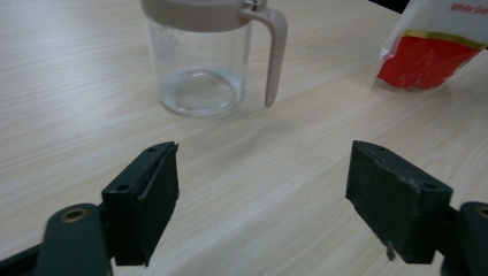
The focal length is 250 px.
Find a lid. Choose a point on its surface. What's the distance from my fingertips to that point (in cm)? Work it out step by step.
Where the fingertips would meet: pixel (265, 154), depth ≈ 11.4 cm
Lid: pixel (193, 15), depth ≈ 15.0 cm
Ahead = object depth - fingertip depth = 15.0 - 11.4 = 3.6 cm
Right of the fingertips ≈ -4.0 cm
Down from the fingertips ≈ -8.2 cm
Straight-line distance = √(ahead² + right² + down²) = √(3.6² + (-4.0)² + (-8.2)²) = 9.8 cm
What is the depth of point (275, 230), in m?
0.15
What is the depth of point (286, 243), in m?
0.15
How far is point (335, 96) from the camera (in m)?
0.26
